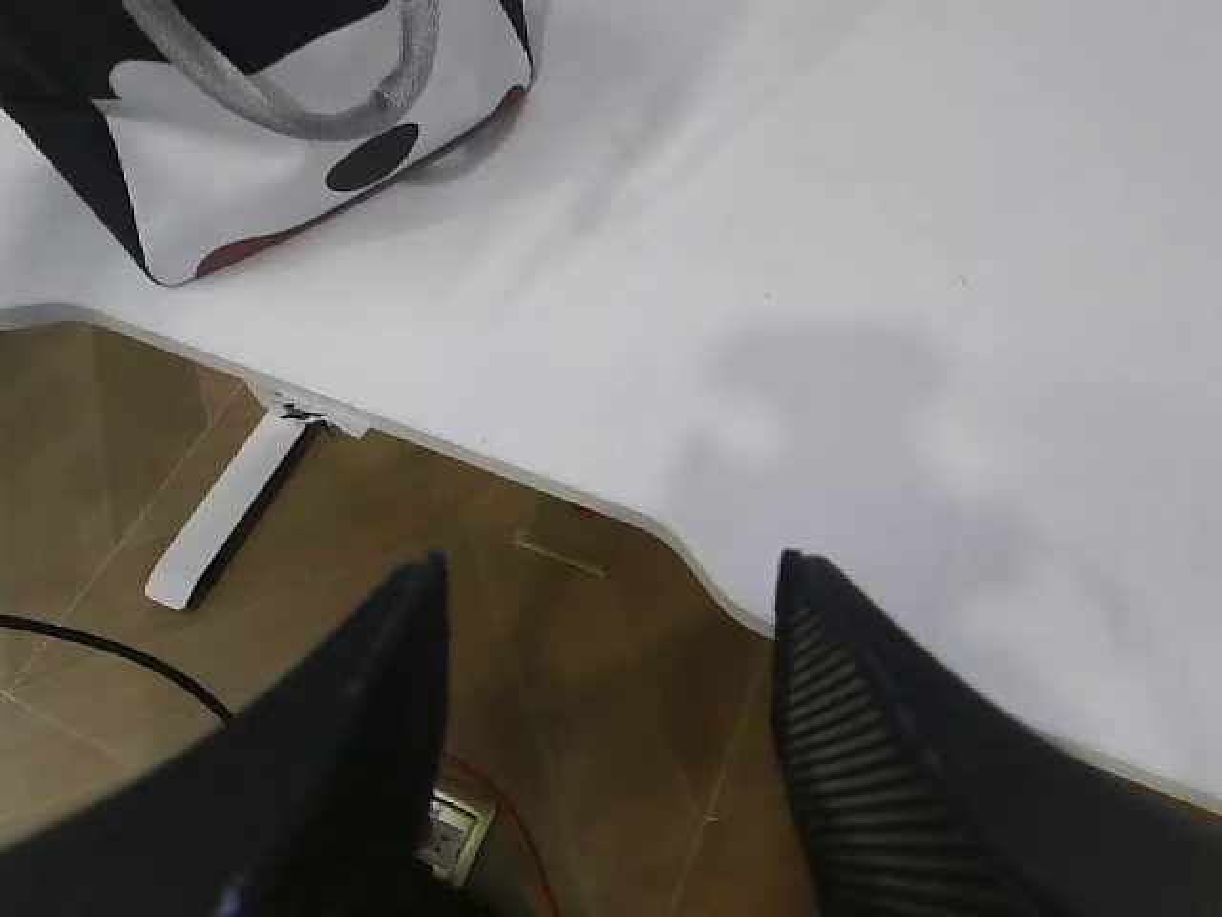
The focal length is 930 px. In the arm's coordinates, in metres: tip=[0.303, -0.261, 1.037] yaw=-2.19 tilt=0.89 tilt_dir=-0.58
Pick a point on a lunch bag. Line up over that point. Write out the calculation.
Lunch bag: pixel (193, 191)
Spot straight below the gripper: (628, 866)
Offset right in the picture ≈ -0.194 m
Offset up in the picture ≈ 0.261 m
Picture right, in the arm's axes = (cos(yaw), sin(yaw)) = (cos(-2.19), sin(-2.19)) = (-0.580, -0.814)
Picture up, in the arm's axes = (-sin(yaw), cos(yaw)) = (0.814, -0.580)
Move = offset right × picture right + offset up × picture up = -0.194 × (-0.580, -0.814) + 0.261 × (0.814, -0.580) = (0.325, 0.007) m
Target = tip + move = (0.303, -0.261) + (0.325, 0.007) = (0.628, -0.254) m
Length of the move = √(0.325² + 0.007²) = 0.325 m
Lined up before the move (within 0.02 m)? 0.325 ≥ 0.02, so no
